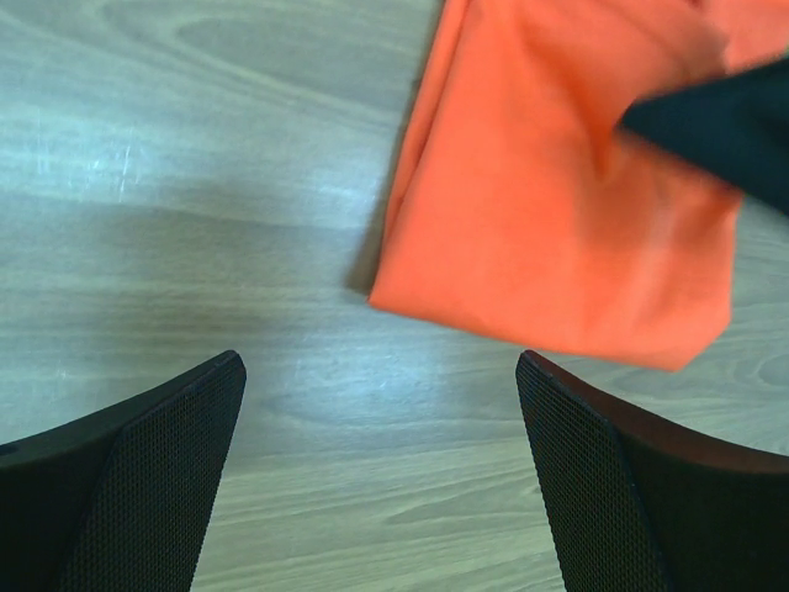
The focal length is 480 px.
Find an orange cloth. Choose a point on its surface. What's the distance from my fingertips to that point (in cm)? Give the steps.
Where the fingertips would meet: pixel (377, 362), depth ≈ 14.9 cm
Orange cloth: pixel (540, 231), depth ≈ 22.5 cm
Forward = object depth - fingertip depth = 22.5 - 14.9 = 7.6 cm
Right of the fingertips ≈ 7.3 cm
Down from the fingertips ≈ -5.2 cm
Total distance = √(forward² + right² + down²) = √(7.6² + 7.3² + (-5.2)²) = 11.8 cm
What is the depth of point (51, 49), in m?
0.160
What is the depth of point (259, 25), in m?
0.184
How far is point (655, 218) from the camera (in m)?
0.253
